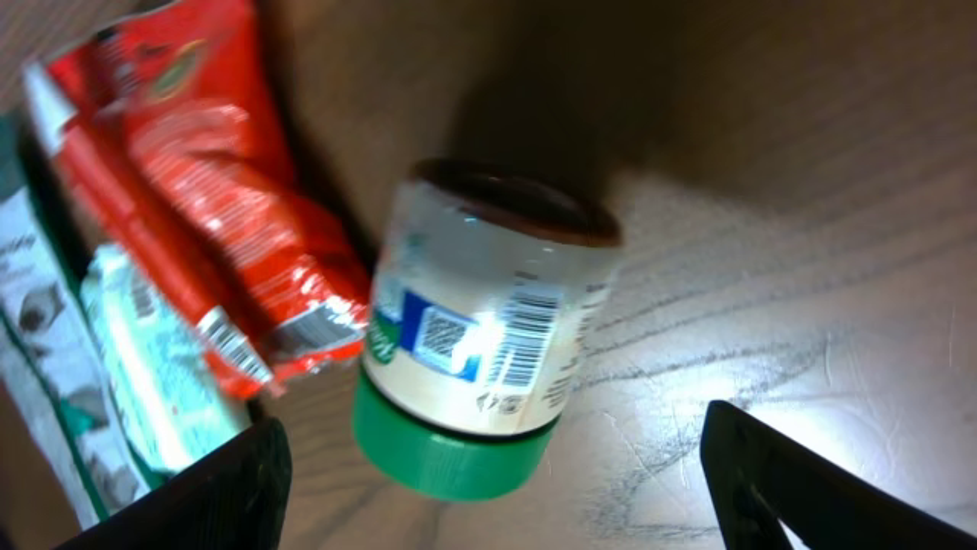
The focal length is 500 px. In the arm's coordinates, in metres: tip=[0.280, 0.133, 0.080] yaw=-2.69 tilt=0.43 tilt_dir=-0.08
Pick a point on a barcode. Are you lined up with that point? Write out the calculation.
Barcode: at (530, 307)
Going straight down, the gripper lands at: (533, 384)
Gap right in the picture ≈ 0.000 m
Gap up in the picture ≈ 0.021 m
Picture right, in the arm's axes = (cos(yaw), sin(yaw)) = (cos(-2.69), sin(-2.69)) = (-0.900, -0.436)
Picture up, in the arm's axes = (-sin(yaw), cos(yaw)) = (0.436, -0.900)
Move = gap right · picture right + gap up · picture up = 0.000 · (-0.900, -0.436) + 0.021 · (0.436, -0.900) = (0.009, -0.019) m
Goal = tip + move = (0.280, 0.133) + (0.009, -0.019) = (0.289, 0.114) m
Length of the move = √(0.009² + (-0.019)²) = 0.021 m
Lined up (within 0.02 m)? 0.021 ≥ 0.02, so no
